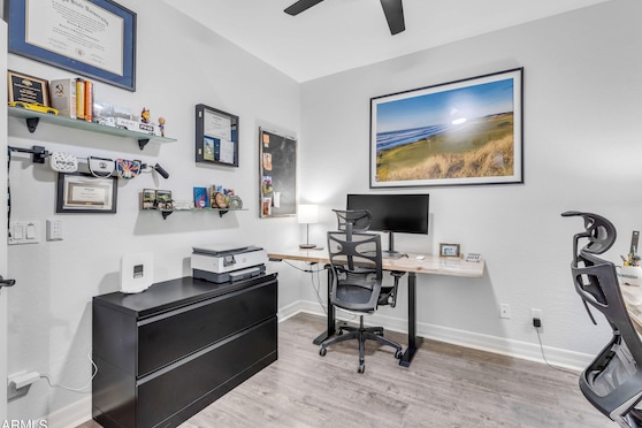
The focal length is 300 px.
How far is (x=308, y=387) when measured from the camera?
83.6 inches

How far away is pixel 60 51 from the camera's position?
1.69 metres

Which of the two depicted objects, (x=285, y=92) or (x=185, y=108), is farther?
(x=285, y=92)

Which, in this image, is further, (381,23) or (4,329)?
(381,23)

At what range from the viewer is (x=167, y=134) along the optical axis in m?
2.23

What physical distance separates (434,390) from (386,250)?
49.6 inches

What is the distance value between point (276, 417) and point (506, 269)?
80.6 inches

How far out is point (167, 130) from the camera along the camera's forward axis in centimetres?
223

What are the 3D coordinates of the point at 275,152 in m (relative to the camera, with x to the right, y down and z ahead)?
(-0.48, -0.66, 3.21)

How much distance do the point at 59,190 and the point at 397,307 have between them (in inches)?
109

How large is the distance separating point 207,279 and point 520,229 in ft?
8.10

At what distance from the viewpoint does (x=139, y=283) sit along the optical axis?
1892 millimetres

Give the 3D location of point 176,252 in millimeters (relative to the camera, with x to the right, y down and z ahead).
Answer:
(-1069, 279, 2315)

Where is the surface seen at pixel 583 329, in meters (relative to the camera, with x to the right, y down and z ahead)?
(1.97, 0.86, 2.22)

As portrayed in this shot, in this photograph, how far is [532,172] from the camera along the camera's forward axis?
7.73 feet

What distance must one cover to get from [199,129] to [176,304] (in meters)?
1.34

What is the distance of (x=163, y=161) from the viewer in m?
2.20

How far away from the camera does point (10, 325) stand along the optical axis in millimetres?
1582

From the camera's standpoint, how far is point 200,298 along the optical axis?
1926 mm

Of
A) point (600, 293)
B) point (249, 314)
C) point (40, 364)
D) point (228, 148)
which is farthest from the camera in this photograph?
point (228, 148)

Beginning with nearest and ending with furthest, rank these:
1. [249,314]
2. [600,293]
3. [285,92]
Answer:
[600,293], [249,314], [285,92]

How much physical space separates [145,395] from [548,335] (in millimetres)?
2775
